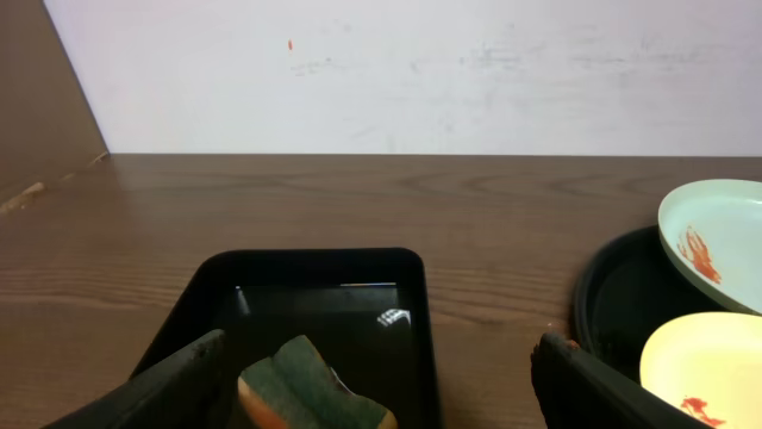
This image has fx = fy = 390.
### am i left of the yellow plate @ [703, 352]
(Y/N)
Y

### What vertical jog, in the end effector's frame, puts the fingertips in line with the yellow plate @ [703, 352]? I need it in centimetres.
Down: 13.1 centimetres

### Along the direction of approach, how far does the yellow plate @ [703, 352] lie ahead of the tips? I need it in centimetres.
Approx. 12.8 centimetres

